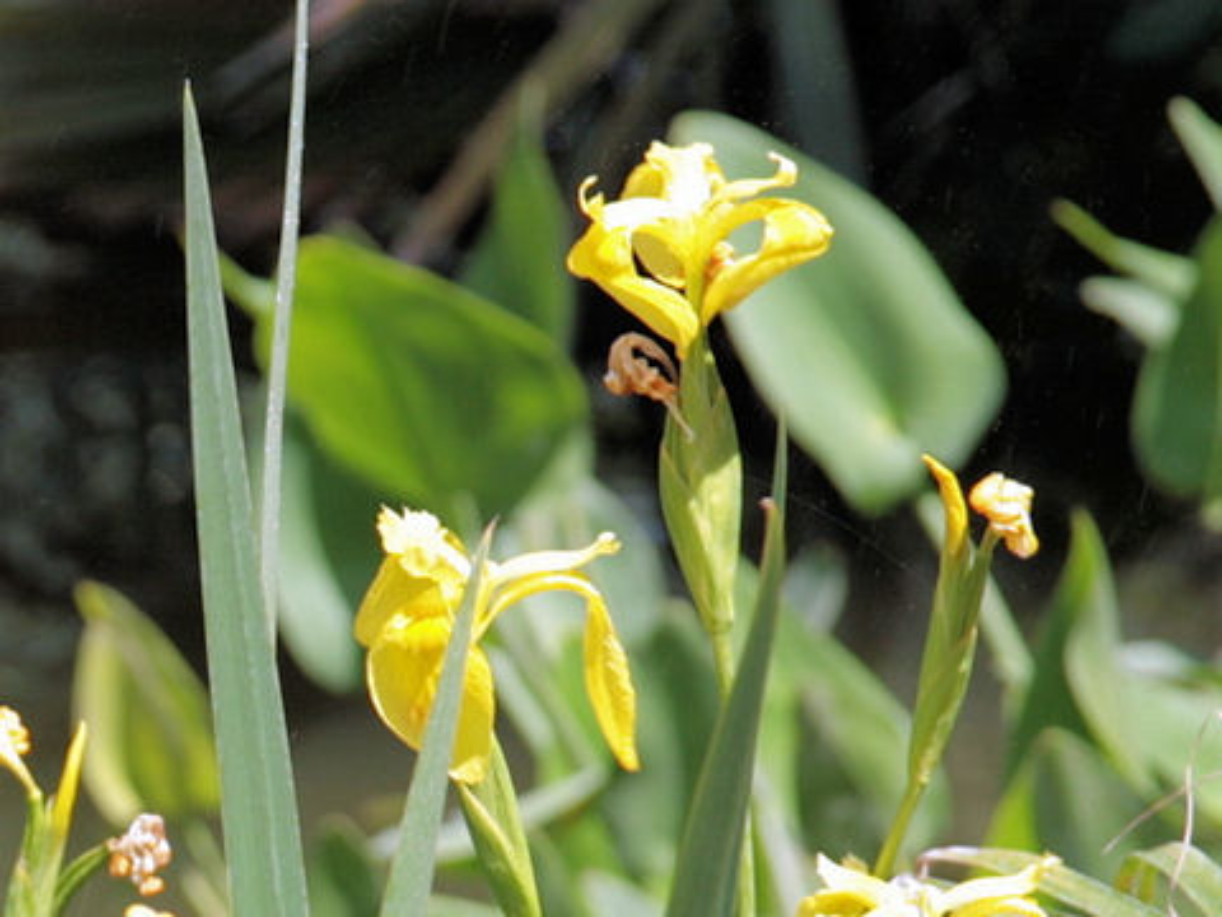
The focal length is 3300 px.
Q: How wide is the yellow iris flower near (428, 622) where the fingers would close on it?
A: approximately 8.7cm
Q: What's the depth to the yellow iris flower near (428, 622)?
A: approximately 100.6cm
